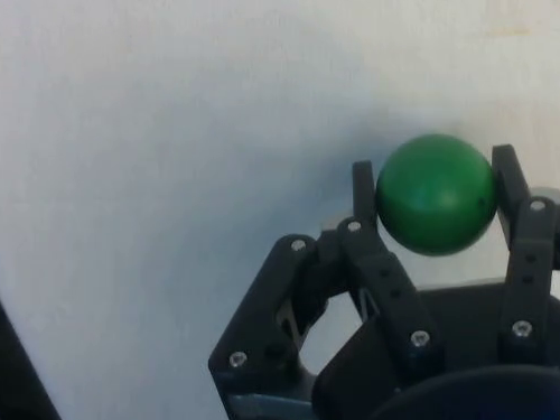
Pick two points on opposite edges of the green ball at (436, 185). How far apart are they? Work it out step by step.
Actual size ≈ 3.6 cm
Edge pixels: (436, 134), (436, 254)
Apparent size = 254 - 134 = 120 px
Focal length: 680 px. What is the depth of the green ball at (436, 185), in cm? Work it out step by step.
Depth = focal length * actual size / apparent size = 680 * 3.6 / 120 = 20.4 cm
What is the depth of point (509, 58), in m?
0.267
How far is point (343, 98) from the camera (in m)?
0.277
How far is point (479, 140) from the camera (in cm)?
28.7
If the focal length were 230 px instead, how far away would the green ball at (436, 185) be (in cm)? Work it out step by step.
Depth = focal length * actual size / apparent size = 230 * 3.6 / 120 = 6.9 cm
